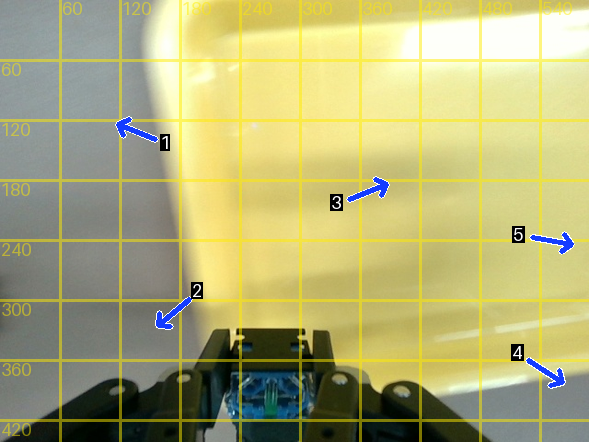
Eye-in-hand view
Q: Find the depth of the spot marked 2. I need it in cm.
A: 24.4 cm
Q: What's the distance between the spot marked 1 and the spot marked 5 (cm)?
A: 31.8 cm
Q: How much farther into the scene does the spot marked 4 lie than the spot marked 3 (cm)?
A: 6.5 cm
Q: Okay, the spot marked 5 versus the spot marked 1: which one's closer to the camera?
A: The spot marked 1
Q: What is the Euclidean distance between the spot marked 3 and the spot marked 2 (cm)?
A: 18.1 cm
